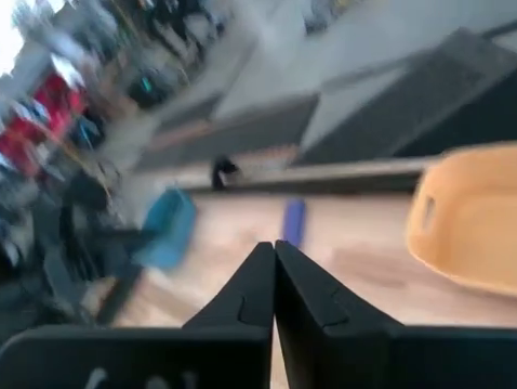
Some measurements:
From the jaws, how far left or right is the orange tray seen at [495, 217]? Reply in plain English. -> Around 20.5cm right.
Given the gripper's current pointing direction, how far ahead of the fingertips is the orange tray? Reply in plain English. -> Looks like 17.5cm.
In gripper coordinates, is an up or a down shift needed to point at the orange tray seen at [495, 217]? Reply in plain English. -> Move down.
